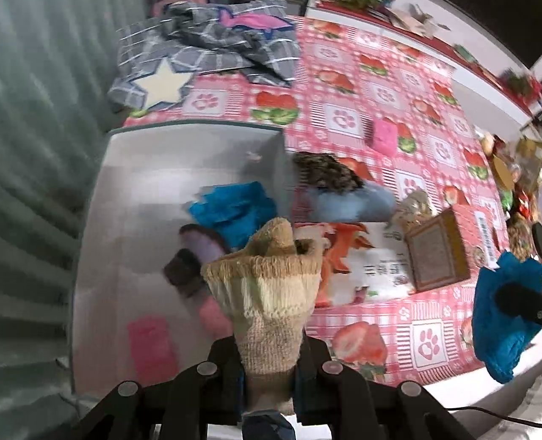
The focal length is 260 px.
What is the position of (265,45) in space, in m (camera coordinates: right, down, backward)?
(-0.009, -0.332, -0.411)

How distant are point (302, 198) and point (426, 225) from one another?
17.1cm

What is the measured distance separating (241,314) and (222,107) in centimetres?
40.2

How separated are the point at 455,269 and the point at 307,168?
23.5 cm

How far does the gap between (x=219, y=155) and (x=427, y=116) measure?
0.502m

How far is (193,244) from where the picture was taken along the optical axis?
263 millimetres

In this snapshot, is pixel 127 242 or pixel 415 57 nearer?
pixel 127 242

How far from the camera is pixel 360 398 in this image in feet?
0.187

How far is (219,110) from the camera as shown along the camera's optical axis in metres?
0.402

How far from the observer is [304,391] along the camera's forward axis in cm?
6.6

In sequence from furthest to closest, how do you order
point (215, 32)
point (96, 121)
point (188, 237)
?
point (96, 121)
point (215, 32)
point (188, 237)

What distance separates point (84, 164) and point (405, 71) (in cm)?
112.2

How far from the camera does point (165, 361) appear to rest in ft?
0.763

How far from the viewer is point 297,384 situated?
0.069 m

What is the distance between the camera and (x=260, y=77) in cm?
43.7

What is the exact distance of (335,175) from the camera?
0.313 meters

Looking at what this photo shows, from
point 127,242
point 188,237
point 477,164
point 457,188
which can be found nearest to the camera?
point 188,237

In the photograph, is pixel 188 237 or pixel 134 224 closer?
pixel 188 237

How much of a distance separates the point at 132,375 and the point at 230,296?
0.261 meters

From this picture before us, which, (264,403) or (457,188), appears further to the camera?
(457,188)

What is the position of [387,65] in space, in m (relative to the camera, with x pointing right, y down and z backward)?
(0.312, -0.431, -0.566)

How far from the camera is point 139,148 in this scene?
28.5 cm

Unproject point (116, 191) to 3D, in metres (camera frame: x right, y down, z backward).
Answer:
(-0.189, -0.041, -0.280)
